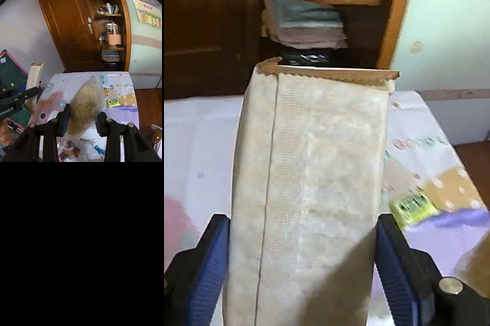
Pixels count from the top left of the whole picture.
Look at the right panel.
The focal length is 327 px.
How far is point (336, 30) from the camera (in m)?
1.21
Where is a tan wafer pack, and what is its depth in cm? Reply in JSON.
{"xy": [307, 206], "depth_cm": 11.2}
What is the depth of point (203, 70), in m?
1.63
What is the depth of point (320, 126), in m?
0.12
